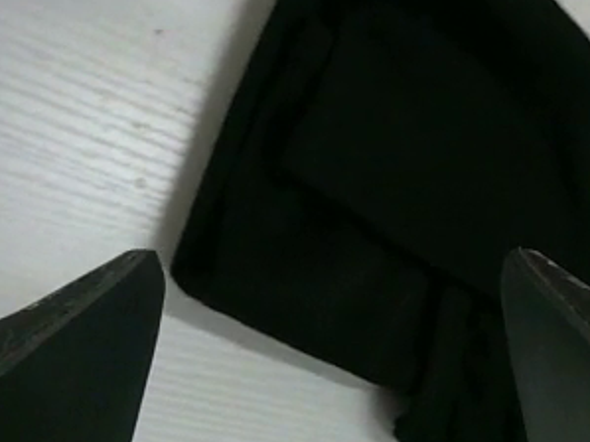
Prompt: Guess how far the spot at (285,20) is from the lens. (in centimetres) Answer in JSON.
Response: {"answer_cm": 24.4}

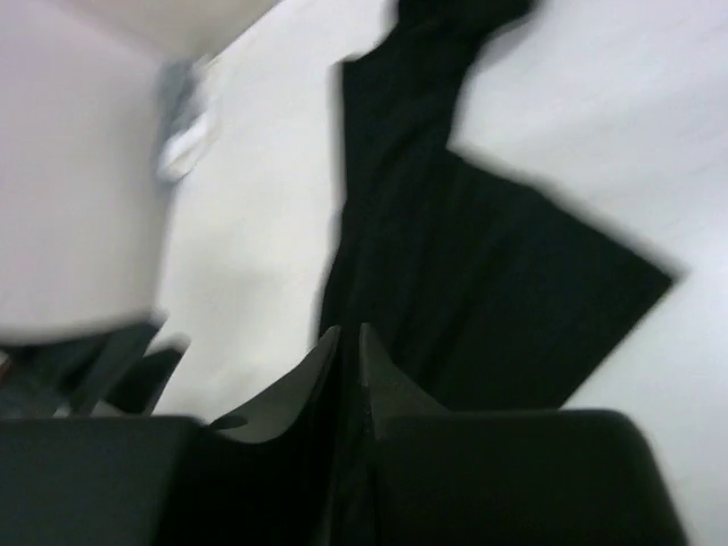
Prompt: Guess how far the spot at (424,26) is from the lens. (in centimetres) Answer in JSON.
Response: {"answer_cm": 38.1}

